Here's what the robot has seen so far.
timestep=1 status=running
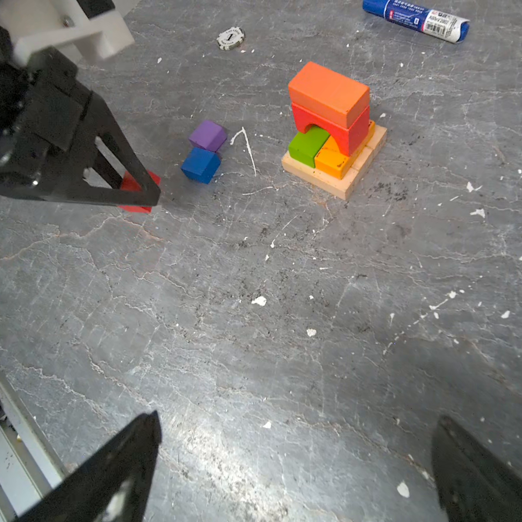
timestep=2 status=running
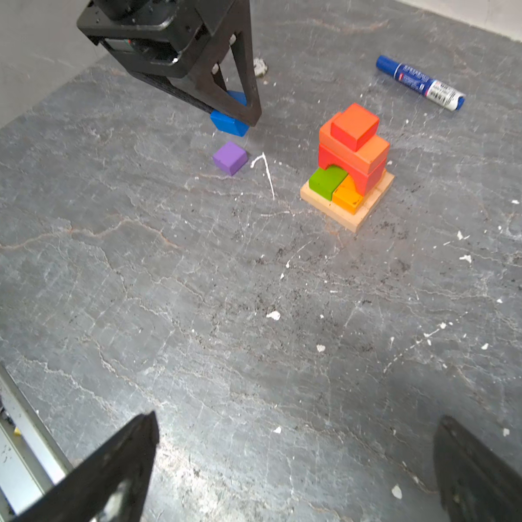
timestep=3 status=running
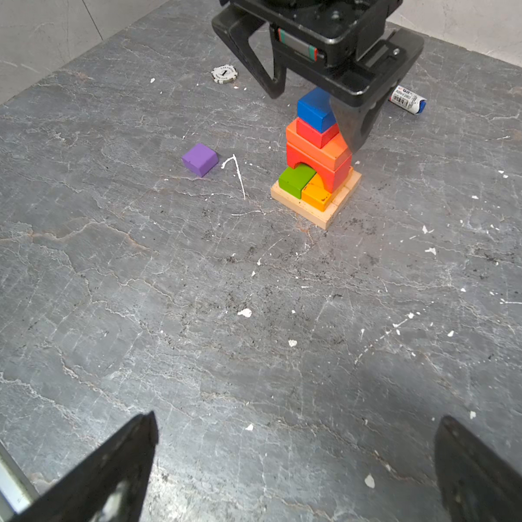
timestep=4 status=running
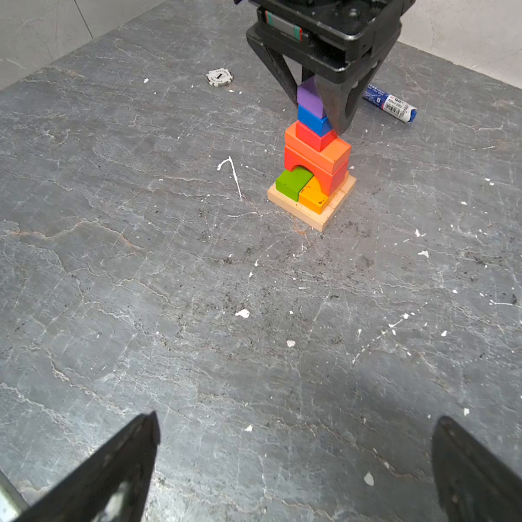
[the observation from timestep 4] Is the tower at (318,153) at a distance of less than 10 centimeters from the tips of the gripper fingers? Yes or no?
No
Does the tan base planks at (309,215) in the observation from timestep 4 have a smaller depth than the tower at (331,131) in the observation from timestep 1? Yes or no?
No
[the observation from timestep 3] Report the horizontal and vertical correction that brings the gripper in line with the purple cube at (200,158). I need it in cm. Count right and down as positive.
[-10.6, -3.3]
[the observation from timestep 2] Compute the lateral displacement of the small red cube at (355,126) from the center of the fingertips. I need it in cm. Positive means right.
5.6
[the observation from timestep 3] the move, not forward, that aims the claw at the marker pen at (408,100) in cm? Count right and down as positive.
[15.4, -9.0]
